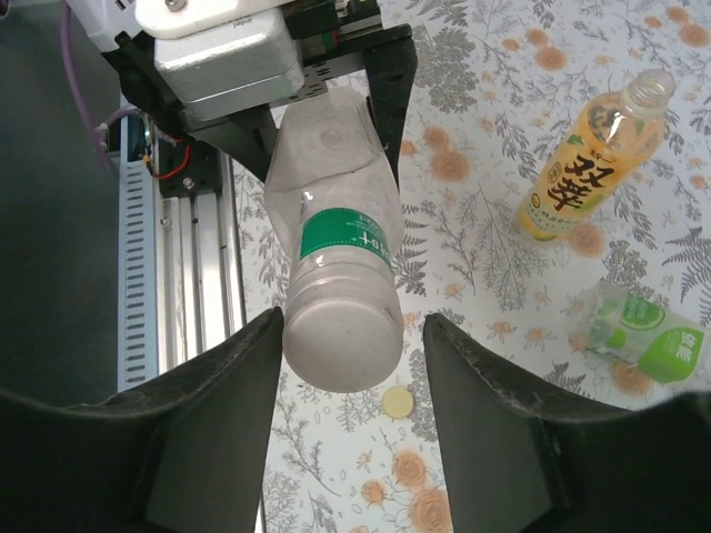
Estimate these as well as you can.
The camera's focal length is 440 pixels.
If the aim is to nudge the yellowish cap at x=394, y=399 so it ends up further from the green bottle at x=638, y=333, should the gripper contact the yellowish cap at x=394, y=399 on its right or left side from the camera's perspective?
right
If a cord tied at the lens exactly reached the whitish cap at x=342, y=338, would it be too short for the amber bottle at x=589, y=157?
yes
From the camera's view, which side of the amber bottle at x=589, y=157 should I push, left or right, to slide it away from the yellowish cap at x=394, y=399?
left
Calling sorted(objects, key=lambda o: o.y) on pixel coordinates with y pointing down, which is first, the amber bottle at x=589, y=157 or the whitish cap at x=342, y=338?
the amber bottle
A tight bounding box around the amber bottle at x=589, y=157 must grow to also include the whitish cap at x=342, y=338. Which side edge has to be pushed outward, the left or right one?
left
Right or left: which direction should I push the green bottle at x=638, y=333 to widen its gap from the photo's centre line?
right
